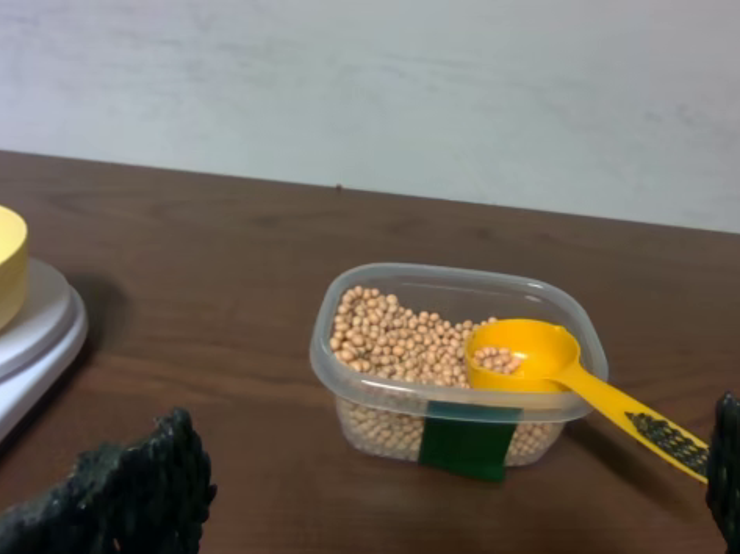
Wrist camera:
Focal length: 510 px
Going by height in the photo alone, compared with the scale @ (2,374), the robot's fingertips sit lower.
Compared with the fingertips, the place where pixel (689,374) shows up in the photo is higher.
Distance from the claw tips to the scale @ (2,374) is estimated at 0.29 m.
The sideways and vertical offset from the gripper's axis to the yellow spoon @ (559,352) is 0.07 m to the right and 0.09 m down.
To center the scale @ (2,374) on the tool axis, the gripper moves 0.23 m to the left and 0.08 m down.
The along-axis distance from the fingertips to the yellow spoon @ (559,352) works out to 0.18 m.
